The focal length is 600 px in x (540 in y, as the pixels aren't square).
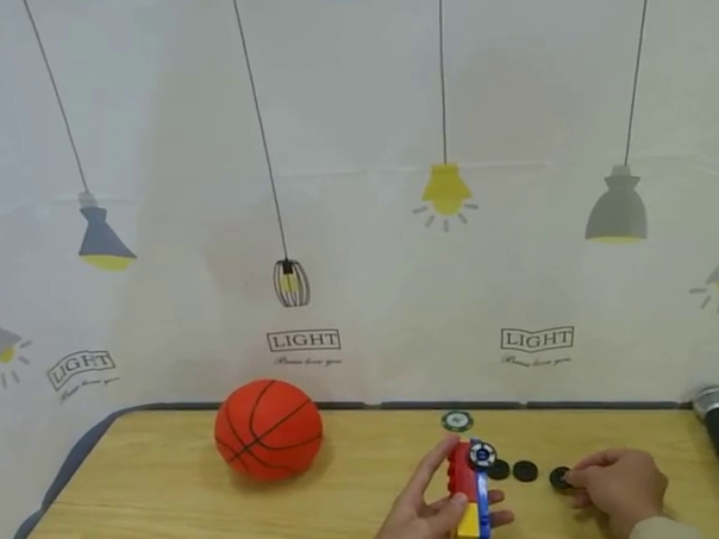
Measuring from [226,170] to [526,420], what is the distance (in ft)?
1.602

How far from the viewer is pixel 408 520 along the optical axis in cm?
49.3

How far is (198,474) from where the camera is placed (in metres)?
0.701

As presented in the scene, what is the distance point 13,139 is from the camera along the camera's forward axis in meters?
0.619

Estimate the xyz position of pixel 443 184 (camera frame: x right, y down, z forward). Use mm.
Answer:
(89, -100, 632)

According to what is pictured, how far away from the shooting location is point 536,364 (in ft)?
2.370

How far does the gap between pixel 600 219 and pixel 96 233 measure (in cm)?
55.7

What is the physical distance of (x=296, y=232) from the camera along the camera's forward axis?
0.687 meters

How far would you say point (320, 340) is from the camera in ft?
2.477

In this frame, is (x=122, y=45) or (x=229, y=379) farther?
(x=229, y=379)

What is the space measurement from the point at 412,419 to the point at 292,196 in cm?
35.8

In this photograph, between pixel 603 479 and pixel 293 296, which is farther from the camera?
pixel 293 296

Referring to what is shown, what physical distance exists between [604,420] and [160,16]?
0.693m

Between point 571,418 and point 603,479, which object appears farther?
point 571,418

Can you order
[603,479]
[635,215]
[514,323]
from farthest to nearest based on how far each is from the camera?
[514,323], [635,215], [603,479]

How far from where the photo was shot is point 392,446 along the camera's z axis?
720 millimetres

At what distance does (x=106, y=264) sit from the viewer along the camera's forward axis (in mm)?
708

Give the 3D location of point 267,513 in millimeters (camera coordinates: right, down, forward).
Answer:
(-99, 293, 640)

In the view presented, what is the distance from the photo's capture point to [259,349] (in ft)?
2.524

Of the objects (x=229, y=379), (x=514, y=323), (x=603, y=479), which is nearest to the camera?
(x=603, y=479)

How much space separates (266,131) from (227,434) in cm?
35.9

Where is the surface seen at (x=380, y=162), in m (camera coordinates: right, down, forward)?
(0.022, -0.124, 0.631)

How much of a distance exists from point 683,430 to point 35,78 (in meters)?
0.824
